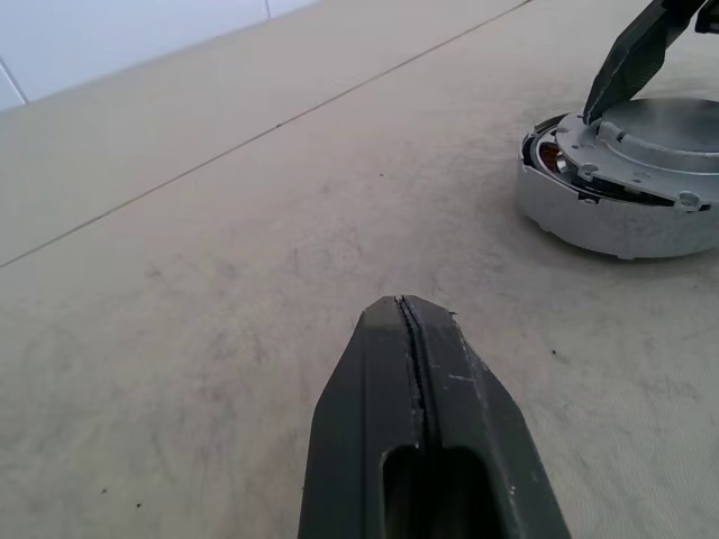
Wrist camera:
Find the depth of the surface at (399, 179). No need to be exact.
25 cm
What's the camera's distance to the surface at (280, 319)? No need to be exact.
18 cm
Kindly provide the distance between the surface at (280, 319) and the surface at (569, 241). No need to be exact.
13 cm
